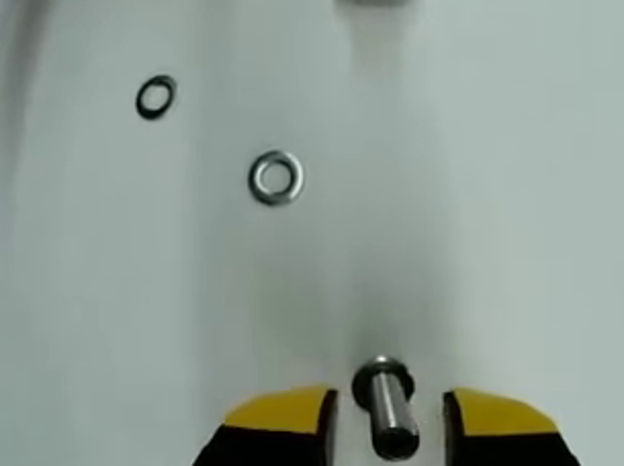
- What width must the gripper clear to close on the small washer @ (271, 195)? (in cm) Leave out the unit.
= 1.9
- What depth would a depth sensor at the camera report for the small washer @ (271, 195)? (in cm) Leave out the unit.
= 14.6
